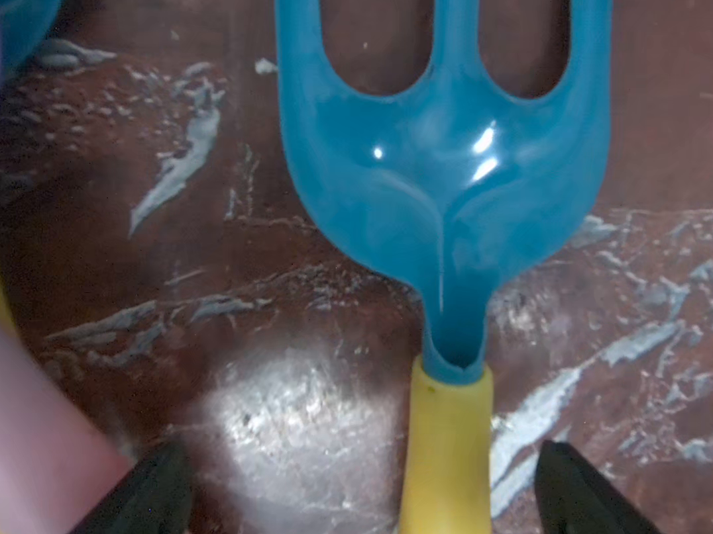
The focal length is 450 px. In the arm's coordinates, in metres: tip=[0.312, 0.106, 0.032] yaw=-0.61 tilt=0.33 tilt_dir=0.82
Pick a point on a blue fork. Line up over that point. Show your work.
Blue fork: pixel (448, 177)
Where the gripper would land: (358, 406)
Error right in the image ≈ 0.017 m
Error up in the image ≈ 0.057 m
Image right, in the arm's axes = (cos(yaw), sin(yaw)) = (cos(-0.61), sin(-0.61)) = (0.820, -0.573)
Image up, in the arm's axes = (-sin(yaw), cos(yaw)) = (0.573, 0.820)
Move = error right × image right + error up × image up = 0.017 × (0.820, -0.573) + 0.057 × (0.573, 0.820) = (0.047, 0.037) m
New position = tip + move = (0.312, 0.106) + (0.047, 0.037) = (0.359, 0.143) m
Distance to move = √(0.047² + 0.037²) = 0.060 m
Lined up to begin with (within 0.02 m)? 0.060 ≥ 0.02, so no
